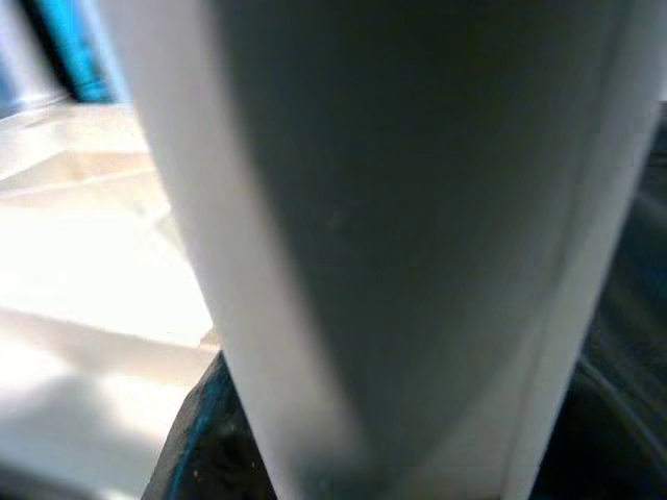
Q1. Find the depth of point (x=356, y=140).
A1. The range from the camera to point (x=356, y=140) is 4.4 cm.

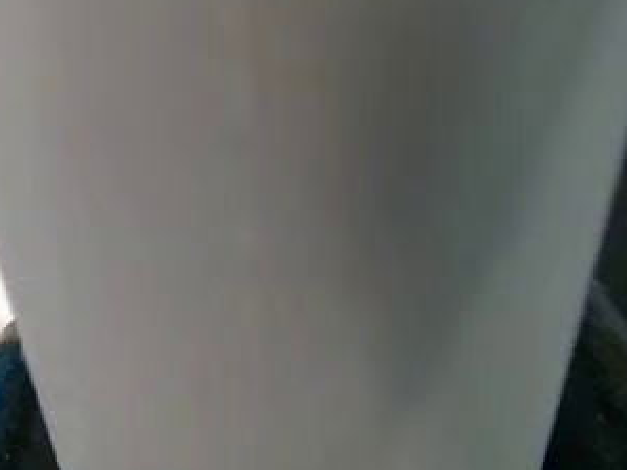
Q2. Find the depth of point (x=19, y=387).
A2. The range from the camera to point (x=19, y=387) is 6.2 cm.

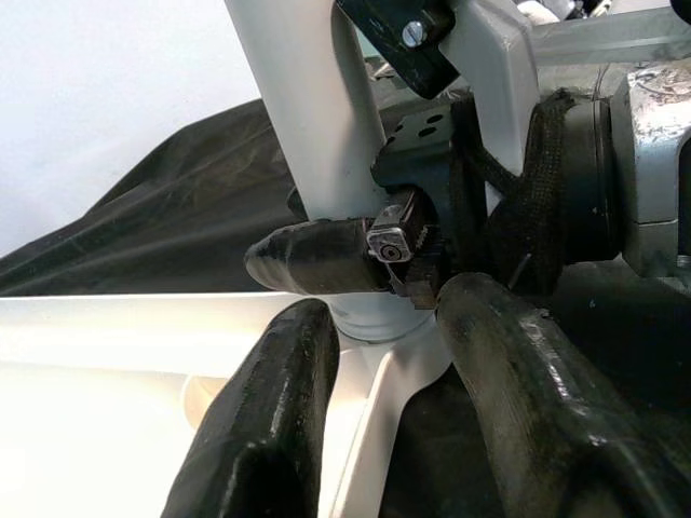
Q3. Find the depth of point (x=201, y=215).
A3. The range from the camera to point (x=201, y=215) is 39.1 cm.

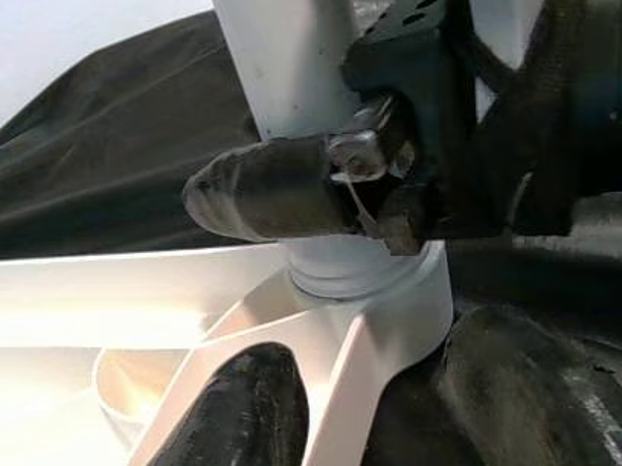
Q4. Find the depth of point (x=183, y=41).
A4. The range from the camera to point (x=183, y=41) is 55.7 cm.

